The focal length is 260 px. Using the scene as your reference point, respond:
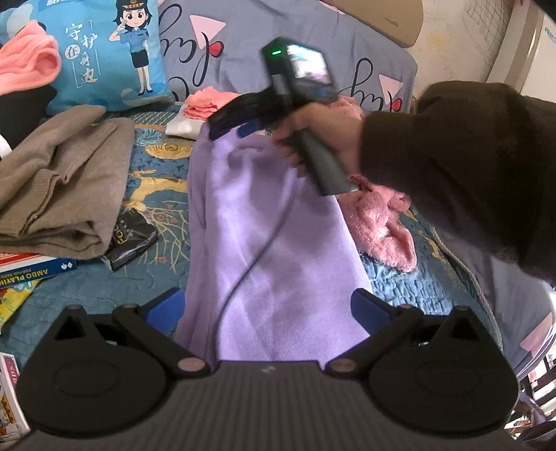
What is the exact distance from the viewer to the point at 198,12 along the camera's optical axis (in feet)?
1.64

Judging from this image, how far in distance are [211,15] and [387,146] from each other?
64.6 centimetres

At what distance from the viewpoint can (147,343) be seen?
0.220 ft

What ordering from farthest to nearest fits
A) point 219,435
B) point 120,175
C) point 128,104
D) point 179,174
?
point 128,104 > point 179,174 > point 120,175 > point 219,435

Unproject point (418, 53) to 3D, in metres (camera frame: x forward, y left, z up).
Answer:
(0.762, -0.625, 0.728)

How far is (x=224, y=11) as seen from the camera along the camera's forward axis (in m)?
0.51

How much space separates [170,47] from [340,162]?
609mm

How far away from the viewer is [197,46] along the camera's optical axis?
55.2cm

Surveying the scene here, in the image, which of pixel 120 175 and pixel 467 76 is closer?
pixel 120 175

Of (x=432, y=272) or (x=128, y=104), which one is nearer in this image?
(x=432, y=272)

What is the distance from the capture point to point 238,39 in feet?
1.84

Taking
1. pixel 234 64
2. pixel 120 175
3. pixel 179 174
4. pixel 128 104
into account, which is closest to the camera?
pixel 120 175

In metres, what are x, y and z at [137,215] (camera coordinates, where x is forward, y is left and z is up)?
(0.262, 0.147, 0.013)

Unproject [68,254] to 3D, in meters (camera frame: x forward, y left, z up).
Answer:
(0.198, 0.198, -0.027)

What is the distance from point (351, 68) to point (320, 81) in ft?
1.82

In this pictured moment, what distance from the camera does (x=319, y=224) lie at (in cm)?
29.4

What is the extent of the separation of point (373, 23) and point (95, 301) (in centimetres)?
97.9

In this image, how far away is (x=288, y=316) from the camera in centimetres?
22.7

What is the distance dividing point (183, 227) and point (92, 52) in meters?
0.45

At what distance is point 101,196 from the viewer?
0.744 feet

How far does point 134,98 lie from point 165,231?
1.349 feet

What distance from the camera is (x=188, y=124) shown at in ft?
1.51

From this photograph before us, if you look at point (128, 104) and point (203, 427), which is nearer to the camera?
point (203, 427)
